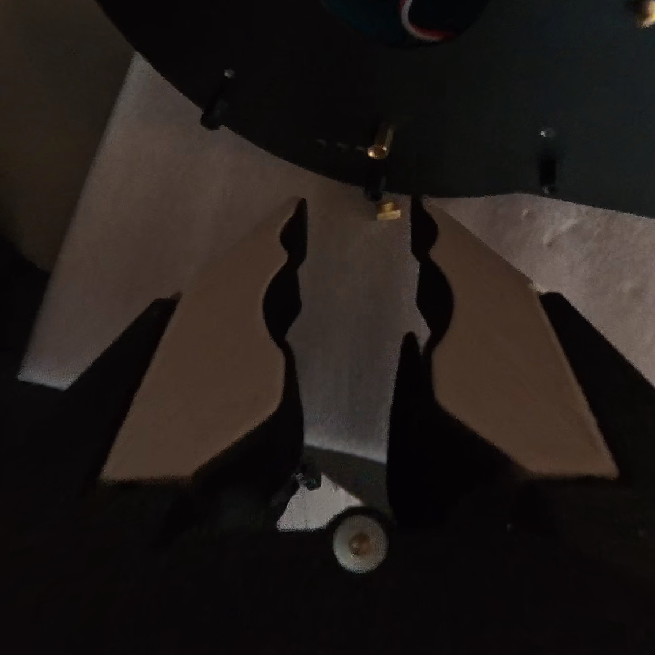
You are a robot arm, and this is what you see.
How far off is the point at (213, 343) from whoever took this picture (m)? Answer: It's roughly 0.086 m from the lens.
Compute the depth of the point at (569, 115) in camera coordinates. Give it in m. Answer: Close to 0.107 m.
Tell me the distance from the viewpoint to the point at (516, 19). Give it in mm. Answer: Somewhere near 87 mm.
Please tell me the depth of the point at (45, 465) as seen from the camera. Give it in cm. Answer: Roughly 7.1 cm.
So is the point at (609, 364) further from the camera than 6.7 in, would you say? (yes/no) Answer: No.
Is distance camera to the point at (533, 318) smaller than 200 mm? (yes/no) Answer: Yes.
